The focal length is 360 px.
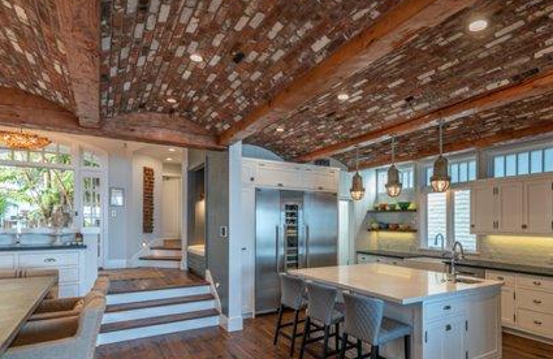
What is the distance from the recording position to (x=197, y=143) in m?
4.69

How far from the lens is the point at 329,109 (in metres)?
4.11

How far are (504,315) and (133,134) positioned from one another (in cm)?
502

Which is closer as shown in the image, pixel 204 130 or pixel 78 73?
pixel 78 73

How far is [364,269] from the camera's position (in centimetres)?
409

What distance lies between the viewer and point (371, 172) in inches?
280

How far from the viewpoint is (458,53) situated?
8.71 feet

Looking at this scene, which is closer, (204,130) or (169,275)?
(204,130)

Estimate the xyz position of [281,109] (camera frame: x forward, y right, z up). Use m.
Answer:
(3.31, 0.06, 0.63)

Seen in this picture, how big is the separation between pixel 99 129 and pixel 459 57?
3.60 m

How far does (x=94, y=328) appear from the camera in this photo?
2047 mm

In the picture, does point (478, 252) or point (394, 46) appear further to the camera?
point (478, 252)

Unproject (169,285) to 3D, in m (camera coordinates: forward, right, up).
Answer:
(5.23, -1.54, -1.55)

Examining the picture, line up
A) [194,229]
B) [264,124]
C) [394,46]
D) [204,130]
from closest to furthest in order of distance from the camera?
1. [394,46]
2. [264,124]
3. [204,130]
4. [194,229]

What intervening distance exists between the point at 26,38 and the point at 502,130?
4955 mm

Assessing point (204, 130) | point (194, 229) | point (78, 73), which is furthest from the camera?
point (194, 229)

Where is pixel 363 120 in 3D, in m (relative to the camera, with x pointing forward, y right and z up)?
(4.35, 1.07, 0.72)

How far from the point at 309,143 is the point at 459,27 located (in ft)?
11.2

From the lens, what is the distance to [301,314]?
536cm

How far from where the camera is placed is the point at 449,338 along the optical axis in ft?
9.64

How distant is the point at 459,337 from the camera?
301 centimetres

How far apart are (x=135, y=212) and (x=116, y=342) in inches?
155

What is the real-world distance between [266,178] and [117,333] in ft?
9.22
